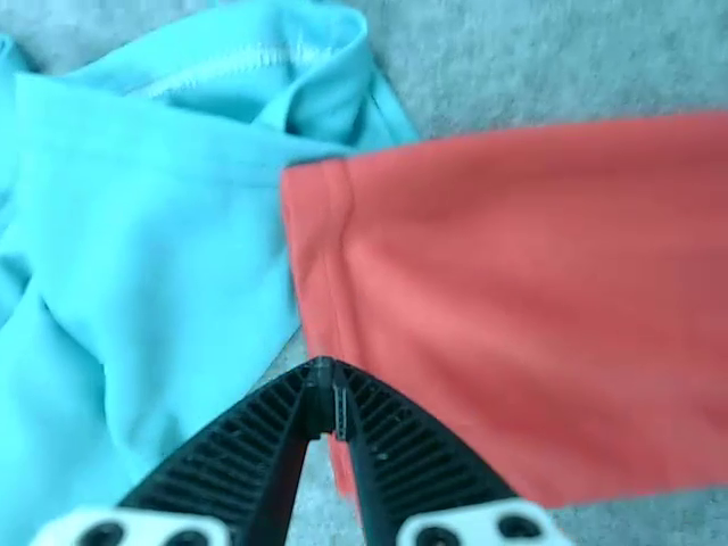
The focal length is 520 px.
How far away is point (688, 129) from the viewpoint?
5.96 inches

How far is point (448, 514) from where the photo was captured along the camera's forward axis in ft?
0.246

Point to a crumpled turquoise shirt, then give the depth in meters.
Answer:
[137, 262], 0.150 meters

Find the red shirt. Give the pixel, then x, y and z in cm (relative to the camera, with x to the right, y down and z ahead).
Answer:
(524, 286), at (5.4, 0.6, 16.1)

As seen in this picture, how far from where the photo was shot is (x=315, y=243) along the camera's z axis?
15.5 centimetres

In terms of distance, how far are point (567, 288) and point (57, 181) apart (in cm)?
15.1

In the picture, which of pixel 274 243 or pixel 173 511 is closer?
pixel 173 511

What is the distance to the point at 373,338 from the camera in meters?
0.166

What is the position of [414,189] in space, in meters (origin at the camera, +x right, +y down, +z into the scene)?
(0.018, -0.022, 0.148)

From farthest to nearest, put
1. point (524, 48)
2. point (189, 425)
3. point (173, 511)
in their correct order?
point (189, 425), point (524, 48), point (173, 511)

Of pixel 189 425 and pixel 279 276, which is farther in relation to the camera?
pixel 189 425

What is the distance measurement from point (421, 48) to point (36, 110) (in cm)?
10.7

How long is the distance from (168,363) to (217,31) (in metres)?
0.104

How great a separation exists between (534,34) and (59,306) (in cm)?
16.0

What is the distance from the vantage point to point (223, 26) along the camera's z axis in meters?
0.130

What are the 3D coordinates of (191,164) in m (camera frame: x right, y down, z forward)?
(-0.044, -0.028, 0.141)

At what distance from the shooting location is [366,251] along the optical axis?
0.515ft

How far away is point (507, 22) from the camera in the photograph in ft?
0.487

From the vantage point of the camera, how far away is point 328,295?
0.528 ft
